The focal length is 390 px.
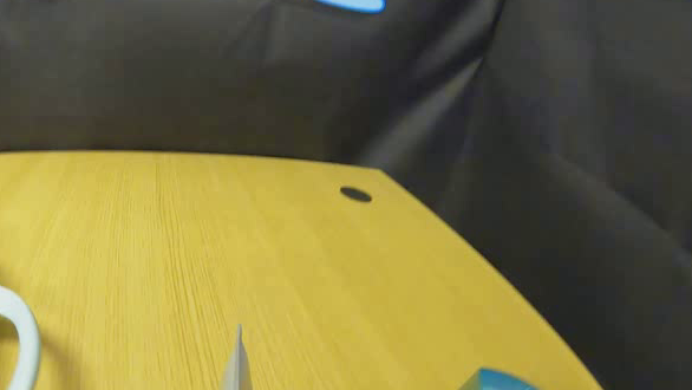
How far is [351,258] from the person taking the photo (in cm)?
42.9

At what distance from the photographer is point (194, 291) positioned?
0.953ft

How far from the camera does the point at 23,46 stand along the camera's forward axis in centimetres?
36.5

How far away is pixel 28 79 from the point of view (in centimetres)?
39.5

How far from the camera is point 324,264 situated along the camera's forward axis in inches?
15.63

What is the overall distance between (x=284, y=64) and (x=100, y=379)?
0.571 m

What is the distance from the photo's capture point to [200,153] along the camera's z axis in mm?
607

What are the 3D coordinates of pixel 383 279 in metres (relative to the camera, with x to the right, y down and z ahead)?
(0.043, 0.103, 0.407)

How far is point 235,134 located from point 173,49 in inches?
7.82

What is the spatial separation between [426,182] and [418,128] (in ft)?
0.508

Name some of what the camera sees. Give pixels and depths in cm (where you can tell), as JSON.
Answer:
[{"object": "wooden table", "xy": [215, 234], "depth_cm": 38.5}, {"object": "thin white tube", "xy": [234, 381]}]

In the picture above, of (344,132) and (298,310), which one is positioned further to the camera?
(344,132)

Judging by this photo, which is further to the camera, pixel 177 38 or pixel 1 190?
pixel 177 38

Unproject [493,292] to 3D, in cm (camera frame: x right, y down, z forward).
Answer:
(20.5, 13.4, 47.1)

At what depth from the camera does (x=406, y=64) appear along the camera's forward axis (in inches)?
27.54

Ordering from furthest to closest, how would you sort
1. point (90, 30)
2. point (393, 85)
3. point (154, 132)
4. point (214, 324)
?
point (393, 85), point (154, 132), point (90, 30), point (214, 324)

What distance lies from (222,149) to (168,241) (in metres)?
0.314

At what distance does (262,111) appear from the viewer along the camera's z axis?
0.623 metres
